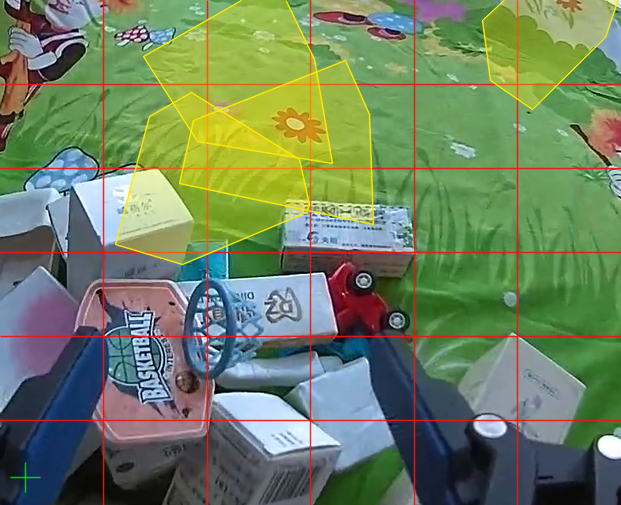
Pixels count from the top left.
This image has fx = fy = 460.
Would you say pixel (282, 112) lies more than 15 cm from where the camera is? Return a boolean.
true
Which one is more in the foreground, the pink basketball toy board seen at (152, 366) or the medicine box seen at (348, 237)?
the pink basketball toy board
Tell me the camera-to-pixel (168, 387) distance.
14.7 cm
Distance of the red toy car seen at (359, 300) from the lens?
21.9 cm
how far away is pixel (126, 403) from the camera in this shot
13.7 cm
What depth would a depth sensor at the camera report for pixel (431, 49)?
40.5 cm
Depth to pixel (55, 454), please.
7.6 cm
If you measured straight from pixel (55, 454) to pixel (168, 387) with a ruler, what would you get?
7.1 cm
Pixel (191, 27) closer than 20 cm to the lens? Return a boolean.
false
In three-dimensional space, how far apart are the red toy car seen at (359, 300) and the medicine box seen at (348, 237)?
4.1 cm
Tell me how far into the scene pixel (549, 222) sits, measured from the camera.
30.1 cm
